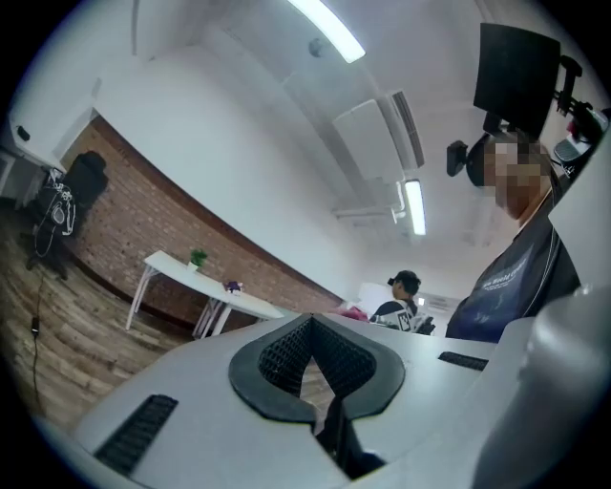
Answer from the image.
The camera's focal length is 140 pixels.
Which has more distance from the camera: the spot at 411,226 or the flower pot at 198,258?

the spot at 411,226

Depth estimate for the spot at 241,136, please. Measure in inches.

approx. 60.9in

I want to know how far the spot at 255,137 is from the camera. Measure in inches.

approx. 66.1in

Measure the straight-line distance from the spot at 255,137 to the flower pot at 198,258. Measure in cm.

approx. 174.9cm

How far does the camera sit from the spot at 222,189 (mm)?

approx. 1517mm

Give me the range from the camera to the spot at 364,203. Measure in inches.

approx. 109.2in

